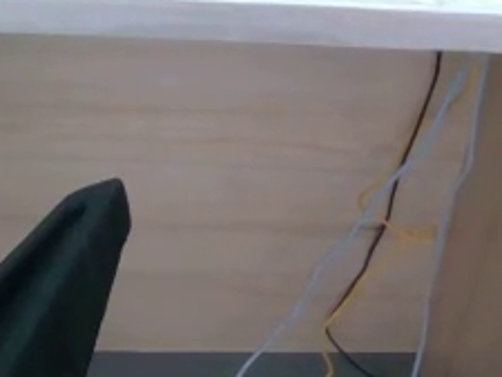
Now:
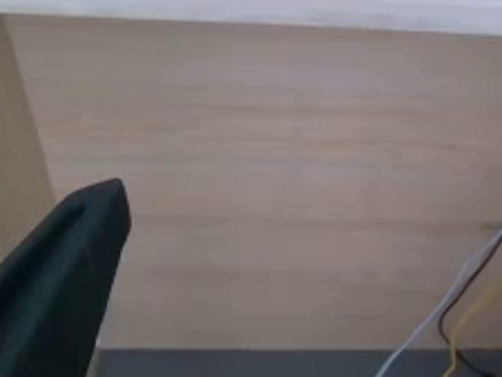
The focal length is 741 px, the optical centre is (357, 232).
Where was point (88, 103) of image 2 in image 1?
out of view
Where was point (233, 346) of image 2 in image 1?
[122, 348]
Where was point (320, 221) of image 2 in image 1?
[188, 223]
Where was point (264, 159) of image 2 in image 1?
[119, 159]
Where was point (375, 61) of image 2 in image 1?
[214, 59]
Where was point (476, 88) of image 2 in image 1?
[323, 87]
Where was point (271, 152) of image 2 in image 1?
[124, 152]
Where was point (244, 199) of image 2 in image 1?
hidden
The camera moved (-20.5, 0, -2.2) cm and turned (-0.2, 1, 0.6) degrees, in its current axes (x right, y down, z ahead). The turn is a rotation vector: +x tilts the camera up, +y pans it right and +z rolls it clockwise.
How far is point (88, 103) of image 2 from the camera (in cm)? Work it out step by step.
Match in image 1: out of view, so can't triangulate
Depth by eye ≈ 89.8 cm
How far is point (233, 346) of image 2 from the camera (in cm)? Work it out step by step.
Match in image 1: (122, 348)
Lens distortion: small
Corrected for the turn = (122, 348) rotated by (0.2, -1, -0.6) degrees = (109, 349)
Disparity in x = 109 - 233 = -124 px
Pixels from centre = 109 - 357 = -248 px
Depth = (focal length · move right - pixels from centre · move ahead) / disparity = (741 · (-20.5) - (-248) · (-2.2)) / (-124) = (-15190.5 - 545.6) / (-124) = -15736.1 / (-124) = 126.9 cm
